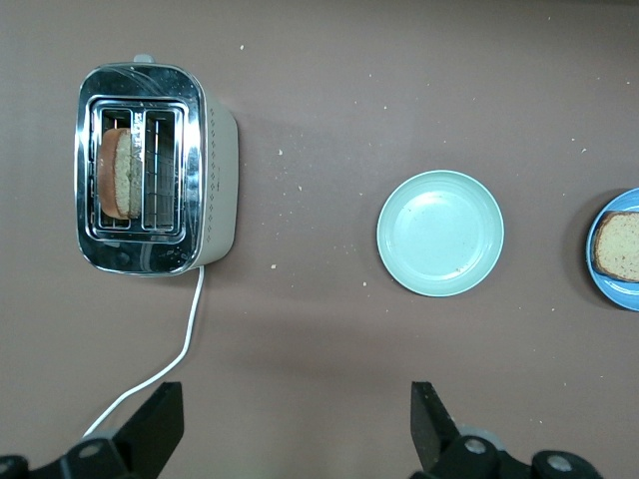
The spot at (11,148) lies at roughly 24.7 inches from the camera.
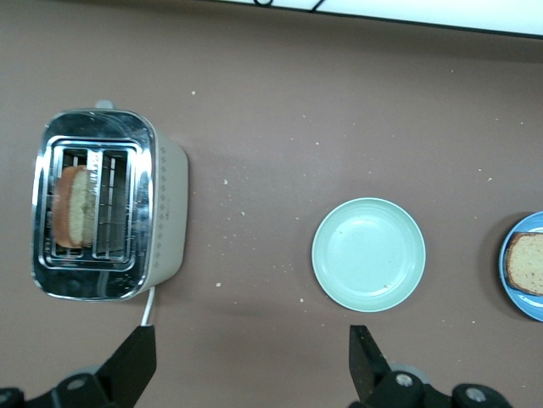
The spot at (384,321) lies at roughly 23.0 inches from the camera.
